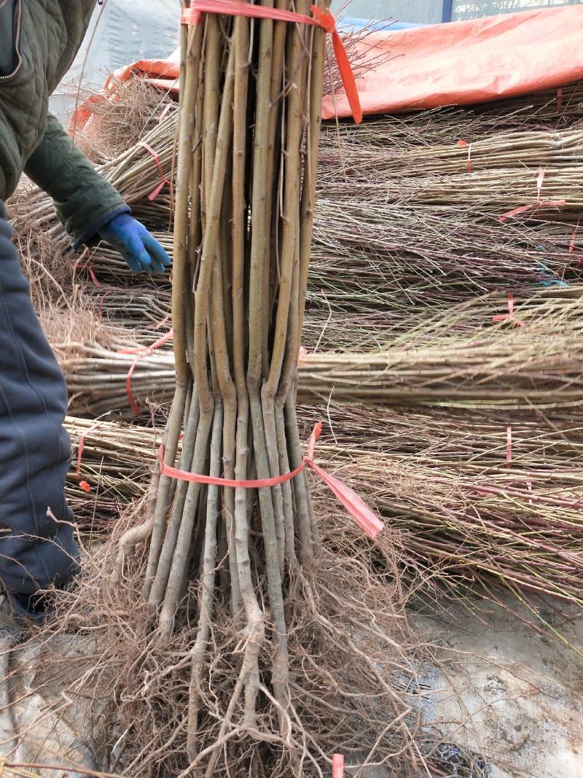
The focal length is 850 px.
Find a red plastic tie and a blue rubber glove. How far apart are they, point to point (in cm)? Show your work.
Red plastic tie: pixel (307, 461), depth ≈ 116.7 cm
Blue rubber glove: pixel (135, 244), depth ≈ 182.2 cm
Offset in the image plane ≈ 54.3 cm
Depth offset = 182.2 − 116.7 = 65.5 cm
Distance = √(offset in the image plane² + depth offset²) = √(54.3² + 65.5²) = 85.1 cm
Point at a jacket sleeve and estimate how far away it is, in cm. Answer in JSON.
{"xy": [72, 184], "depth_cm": 169.3}
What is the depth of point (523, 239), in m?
2.14
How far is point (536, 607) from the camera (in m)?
1.46
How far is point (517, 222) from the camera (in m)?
2.19
